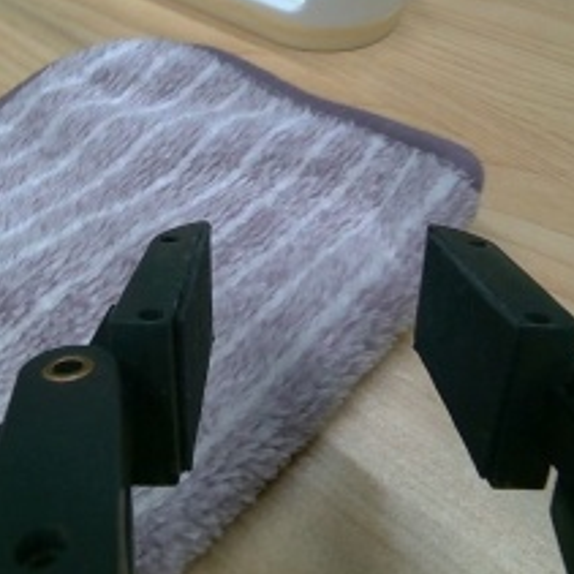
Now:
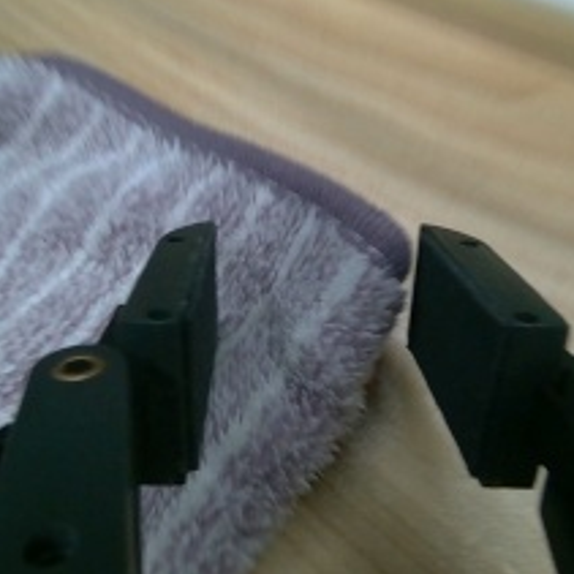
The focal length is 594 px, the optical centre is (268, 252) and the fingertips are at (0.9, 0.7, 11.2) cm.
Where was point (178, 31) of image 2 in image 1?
[18, 10]
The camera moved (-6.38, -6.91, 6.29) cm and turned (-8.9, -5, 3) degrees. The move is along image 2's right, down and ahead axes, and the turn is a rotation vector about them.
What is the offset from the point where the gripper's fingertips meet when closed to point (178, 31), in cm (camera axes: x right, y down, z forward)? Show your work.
In image 1: (18, 10)
Lens distortion: small
Corrected for the turn = (18, 10) rotated by (8.9, 5, -3) degrees = (45, -82)
Disparity in x = 45 - 178 = -133 px
Pixels from centre = 45 - 268 = -223 px
Depth = (focal length * move right - pixels from centre * move ahead) / disparity = (594 * (-6.38) - (-223) * 6.29) / (-133) = (-3789.72 - (-1402.67)) / (-133) = -2387.05 / (-133) = 17.9 cm
Right of the camera = (x - centre x) * depth / focal length = (178 - 268) * 17.9 / 594 = -2.7 cm
Down from the camera = (y - centre y) * depth / focal length = (31 - 252) * 17.9 / 594 = -6.7 cm
Offset = (right, down, depth) - fingertips = (-2.7, -6.7, 17.9) - (0.9, 0.7, 11.2) = (-3.6, -7.4, 6.7) cm
Between the fingers? no
